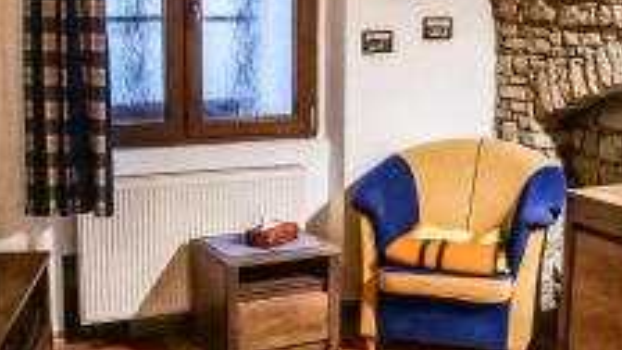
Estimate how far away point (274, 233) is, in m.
4.469
